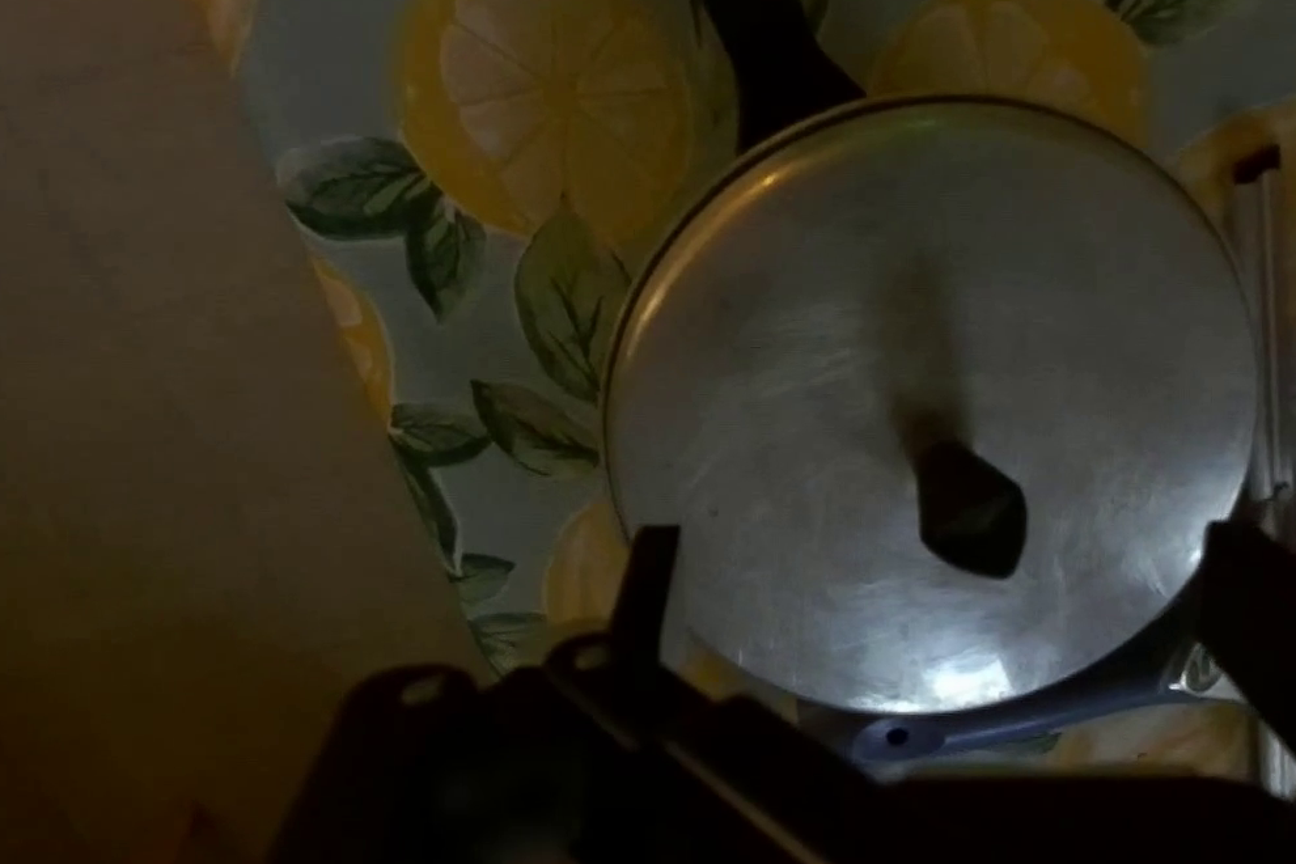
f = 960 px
Input: Tell me how far into the scene the lid located at (944,278) sits, measured from the camera.
1) 409 mm 2) 102 mm 3) 820 mm 4) 204 mm
Output: 4) 204 mm
Input: In three-dimensional space, how far apart are the small black knob located at (973,507) and the lid located at (944,278)?
1) 221 mm 2) 50 mm 3) 105 mm
Output: 2) 50 mm
Input: With the gripper opened to 40 mm, will the small black knob fit between the fingers?
1) No 2) Yes
Output: 2) Yes
Input: The lid located at (944,278) less wide than 300 mm?
1) No 2) Yes
Output: 2) Yes
